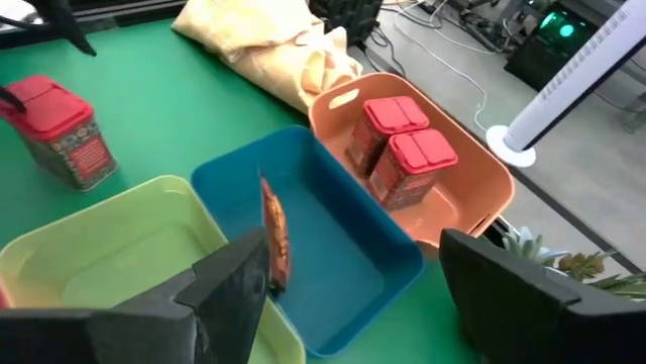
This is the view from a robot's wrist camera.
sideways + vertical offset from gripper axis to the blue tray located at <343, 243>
right: 0.7 cm, then down: 12.1 cm
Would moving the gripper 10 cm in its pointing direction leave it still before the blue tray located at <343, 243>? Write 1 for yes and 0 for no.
1
